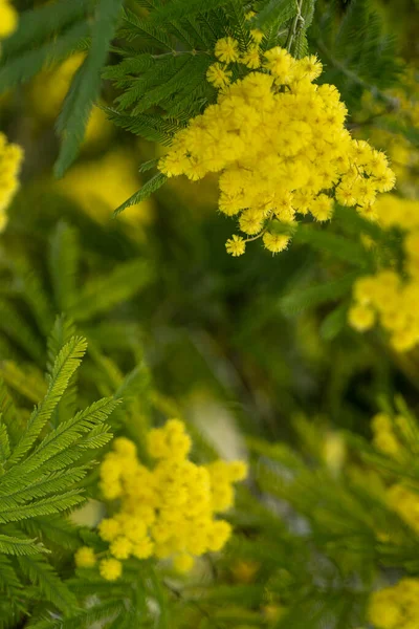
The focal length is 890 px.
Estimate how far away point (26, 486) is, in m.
0.22
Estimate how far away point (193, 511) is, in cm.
25.6
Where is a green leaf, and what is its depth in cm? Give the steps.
Location: (51, 395)
Edge pixels: (9, 464), (81, 339)
Apparent size = √((81 − 9)² + (464 − 339)²) = 144 px
Real size ≈ 3.6 cm
Distance from the camera = focal length × real size ÷ apparent size = 890 × 3.6 ÷ 144 = 22.2 cm
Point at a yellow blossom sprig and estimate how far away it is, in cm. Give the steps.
Location: (277, 146)
Edge pixels: (207, 79), (369, 217)
Apparent size = √((369 − 207)² + (217 − 79)²) = 213 px
Real size ≈ 5.2 cm
Distance from the camera = focal length × real size ÷ apparent size = 890 × 5.2 ÷ 213 = 21.7 cm
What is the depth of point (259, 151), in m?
0.22
